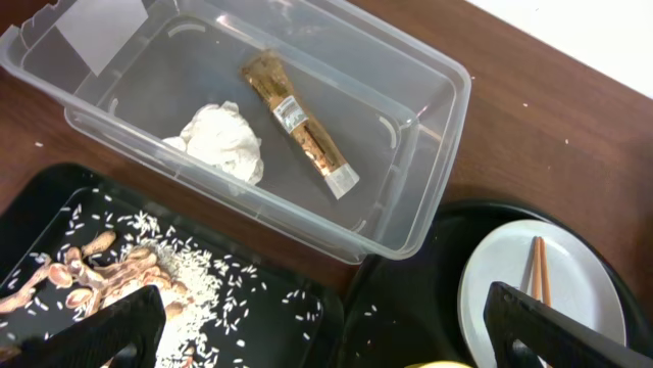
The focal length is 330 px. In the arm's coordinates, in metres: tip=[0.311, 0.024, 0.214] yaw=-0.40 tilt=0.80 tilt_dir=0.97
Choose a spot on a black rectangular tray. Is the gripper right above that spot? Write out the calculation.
Black rectangular tray: at (66, 187)
Where the gripper would land: (276, 296)
Gap right in the picture ≈ -0.187 m
Gap up in the picture ≈ 0.087 m
Picture right, in the arm's axes = (cos(yaw), sin(yaw)) = (cos(-0.40), sin(-0.40)) = (0.921, -0.389)
Picture up, in the arm's axes = (-sin(yaw), cos(yaw)) = (0.389, 0.921)
Move = gap right × picture right + gap up × picture up = -0.187 × (0.921, -0.389) + 0.087 × (0.389, 0.921) = (-0.138, 0.153) m
New position = tip + move = (0.311, 0.024) + (-0.138, 0.153) = (0.173, 0.177) m
Distance to move = √((-0.138)² + 0.153²) = 0.206 m
Lined up (within 0.02 m)? 0.206 ≥ 0.02, so no
